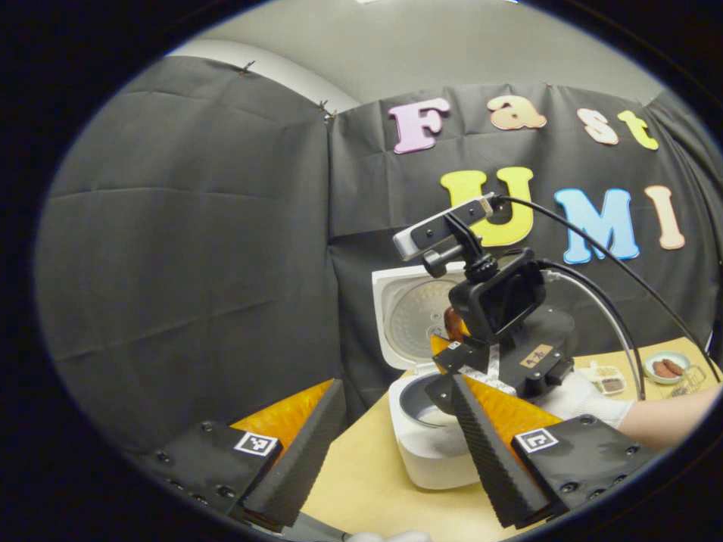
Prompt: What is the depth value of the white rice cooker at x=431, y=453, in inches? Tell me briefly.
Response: In this image, the depth of the white rice cooker at x=431, y=453 is roughly 10.1 in.

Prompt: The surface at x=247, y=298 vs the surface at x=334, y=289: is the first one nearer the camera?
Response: Yes

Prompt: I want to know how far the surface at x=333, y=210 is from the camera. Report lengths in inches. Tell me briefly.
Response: The surface at x=333, y=210 is at a depth of 42.4 in.

